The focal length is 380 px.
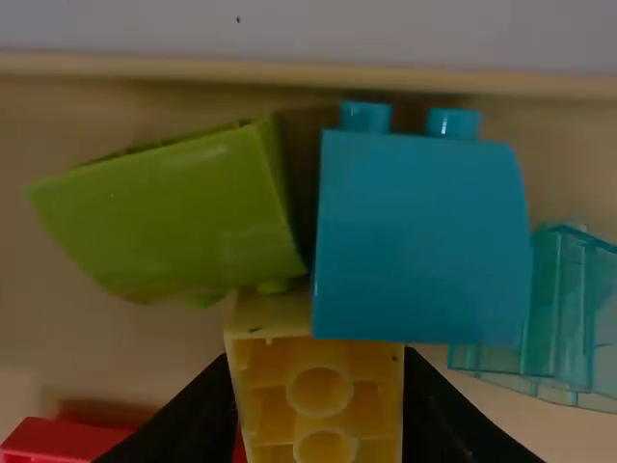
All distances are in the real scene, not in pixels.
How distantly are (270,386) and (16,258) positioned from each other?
0.066 m

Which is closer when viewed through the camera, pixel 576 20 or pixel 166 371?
pixel 576 20

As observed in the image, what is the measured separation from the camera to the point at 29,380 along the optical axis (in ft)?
0.319

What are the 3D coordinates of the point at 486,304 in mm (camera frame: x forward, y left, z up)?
(57, -26, -11)

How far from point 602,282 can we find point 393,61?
2.36 inches

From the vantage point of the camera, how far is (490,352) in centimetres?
7.9

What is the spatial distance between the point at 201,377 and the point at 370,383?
0.034 m

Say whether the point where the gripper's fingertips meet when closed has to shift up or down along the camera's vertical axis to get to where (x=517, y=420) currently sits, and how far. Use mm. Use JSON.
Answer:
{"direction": "down", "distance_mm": 18}

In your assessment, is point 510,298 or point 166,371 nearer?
point 510,298

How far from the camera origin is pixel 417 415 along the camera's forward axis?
2.93 inches

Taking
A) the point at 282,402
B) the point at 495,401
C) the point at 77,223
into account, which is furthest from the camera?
the point at 495,401

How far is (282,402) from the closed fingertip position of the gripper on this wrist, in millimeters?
20

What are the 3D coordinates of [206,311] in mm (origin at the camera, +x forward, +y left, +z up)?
(90, 26, -18)

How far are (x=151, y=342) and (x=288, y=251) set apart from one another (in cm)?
5.4

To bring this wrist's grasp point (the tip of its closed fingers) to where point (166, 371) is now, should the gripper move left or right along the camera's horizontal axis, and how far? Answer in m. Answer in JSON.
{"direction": "left", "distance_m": 0.039}

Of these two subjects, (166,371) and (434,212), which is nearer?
(434,212)

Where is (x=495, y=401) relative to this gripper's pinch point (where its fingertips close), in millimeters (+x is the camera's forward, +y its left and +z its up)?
(8, -49, -12)

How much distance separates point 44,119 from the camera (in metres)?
0.075

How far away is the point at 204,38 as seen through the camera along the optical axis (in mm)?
71

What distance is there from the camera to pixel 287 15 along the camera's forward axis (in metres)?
0.071

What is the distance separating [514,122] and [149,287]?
7.7cm

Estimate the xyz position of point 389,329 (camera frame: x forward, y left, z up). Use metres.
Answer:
(0.057, -0.011, -0.014)

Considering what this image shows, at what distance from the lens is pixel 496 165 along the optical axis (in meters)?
0.061

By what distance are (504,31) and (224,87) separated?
5.6cm

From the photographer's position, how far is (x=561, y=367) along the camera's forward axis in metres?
0.069

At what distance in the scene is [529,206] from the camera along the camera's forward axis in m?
0.084

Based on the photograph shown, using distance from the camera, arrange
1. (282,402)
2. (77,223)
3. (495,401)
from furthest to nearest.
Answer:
(495,401)
(282,402)
(77,223)
